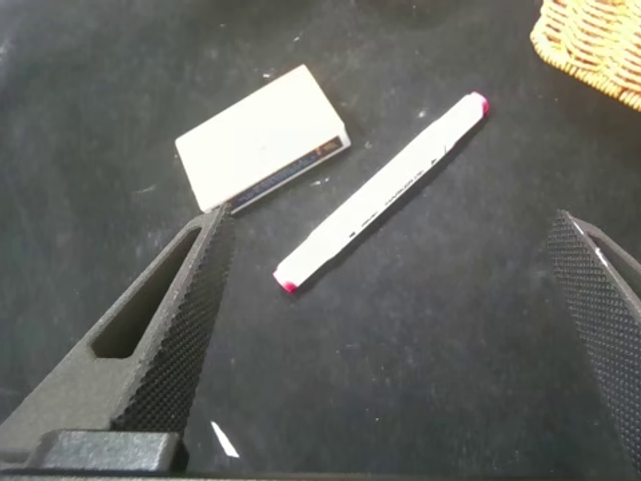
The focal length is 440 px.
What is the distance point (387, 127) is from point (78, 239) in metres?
0.21

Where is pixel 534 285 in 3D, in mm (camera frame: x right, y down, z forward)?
(101, 21, 196)

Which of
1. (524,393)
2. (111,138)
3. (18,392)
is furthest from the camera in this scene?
(111,138)

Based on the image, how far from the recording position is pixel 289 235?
0.821ft

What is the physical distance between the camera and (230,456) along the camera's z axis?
0.21m

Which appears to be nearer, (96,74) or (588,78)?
(588,78)

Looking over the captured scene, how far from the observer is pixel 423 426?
189 mm

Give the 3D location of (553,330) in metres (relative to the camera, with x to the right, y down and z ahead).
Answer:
(0.105, 0.041, 0.186)

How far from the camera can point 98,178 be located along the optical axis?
1.045ft

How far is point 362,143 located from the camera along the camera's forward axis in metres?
0.26

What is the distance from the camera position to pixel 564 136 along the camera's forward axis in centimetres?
22.1

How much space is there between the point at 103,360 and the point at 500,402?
16.3 cm

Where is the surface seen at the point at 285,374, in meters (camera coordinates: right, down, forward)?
(-0.017, 0.067, 0.219)

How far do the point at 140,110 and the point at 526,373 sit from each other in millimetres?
312

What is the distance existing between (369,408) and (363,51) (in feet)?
0.73

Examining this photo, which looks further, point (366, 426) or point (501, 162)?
point (501, 162)

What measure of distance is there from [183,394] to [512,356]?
15.0cm

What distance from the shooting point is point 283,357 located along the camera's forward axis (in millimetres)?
223

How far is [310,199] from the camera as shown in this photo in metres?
0.26

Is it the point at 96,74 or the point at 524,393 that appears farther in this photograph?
the point at 96,74

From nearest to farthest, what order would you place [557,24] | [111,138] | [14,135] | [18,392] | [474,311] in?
[474,311] < [557,24] < [18,392] < [111,138] < [14,135]

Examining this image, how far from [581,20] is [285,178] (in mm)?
178

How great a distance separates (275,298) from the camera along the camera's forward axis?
237 millimetres
